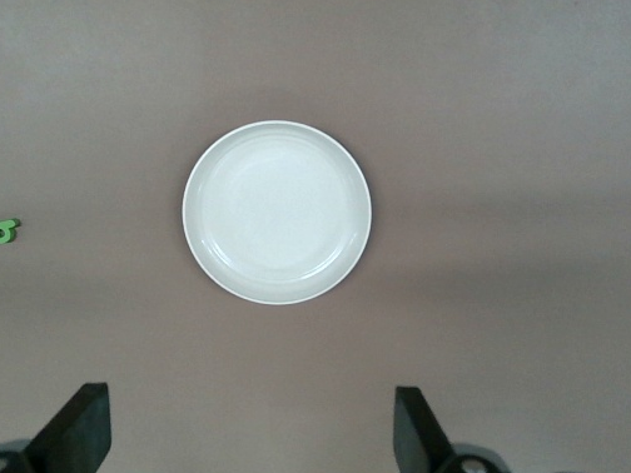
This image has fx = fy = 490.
* **the beige plate near (277, 210) camera range:** 52.7 cm
* **pixel (351, 388) camera range:** 59.0 cm
* **pixel (396, 187) camera range:** 52.7 cm
* **pixel (357, 159) camera range:** 51.7 cm
* **pixel (124, 312) camera range:** 55.6 cm
* **pixel (619, 300) camera range:** 56.9 cm
* **depth to pixel (554, 114):** 51.2 cm
* **straight-line distance the beige plate near (277, 210) to pixel (619, 300):** 40.2 cm
